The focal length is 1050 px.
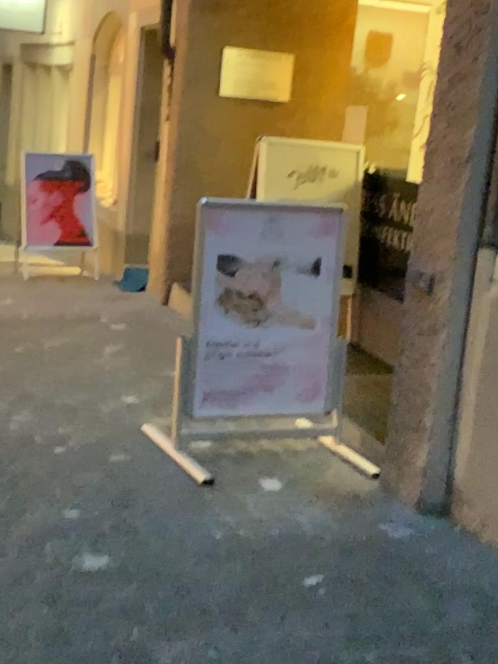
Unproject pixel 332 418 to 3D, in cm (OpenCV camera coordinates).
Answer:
(36, 37, 460)

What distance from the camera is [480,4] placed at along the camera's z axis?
3.47 metres

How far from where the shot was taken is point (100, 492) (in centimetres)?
368

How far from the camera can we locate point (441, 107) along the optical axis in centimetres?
368

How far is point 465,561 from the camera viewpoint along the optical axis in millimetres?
3344

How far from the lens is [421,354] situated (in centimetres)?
378

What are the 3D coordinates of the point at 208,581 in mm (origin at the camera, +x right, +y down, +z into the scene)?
(-116, 709, 3059)

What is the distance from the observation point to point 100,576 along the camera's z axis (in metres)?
3.01

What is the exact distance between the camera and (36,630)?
8.71 ft

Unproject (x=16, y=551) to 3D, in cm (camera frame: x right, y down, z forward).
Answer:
(-68, 64, 311)

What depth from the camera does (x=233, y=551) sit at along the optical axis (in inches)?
129

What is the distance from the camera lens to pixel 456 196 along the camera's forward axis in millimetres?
3646
